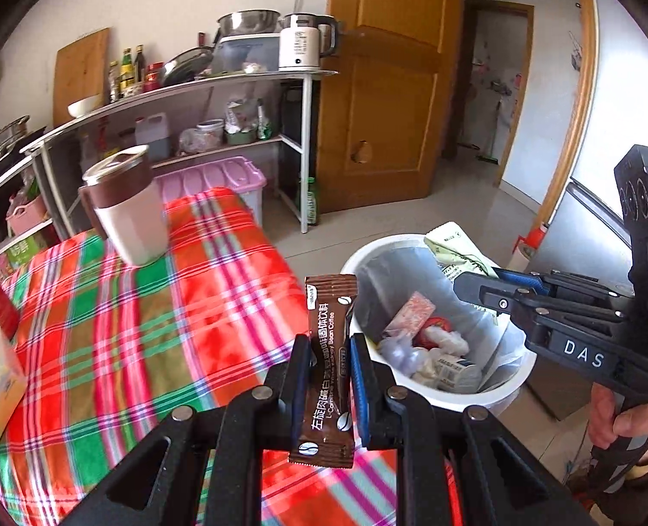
Of the plaid cloth at 129,321 and the bin at 366,253, which one is farther from the camera? Format: JSON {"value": "bin"}
Length of the straight line joining the brown coffee sachet at 327,365 and pixel 288,104 in meters? Format: JSON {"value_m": 1.277}
Which object, the brown coffee sachet at 327,365 or pixel 513,280, has more distance to the camera? Format: JSON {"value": "pixel 513,280"}
I need to know which of the packet at 454,248 and the brown-and-white jug at 124,214 is farther from the camera. Format: JSON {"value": "brown-and-white jug"}
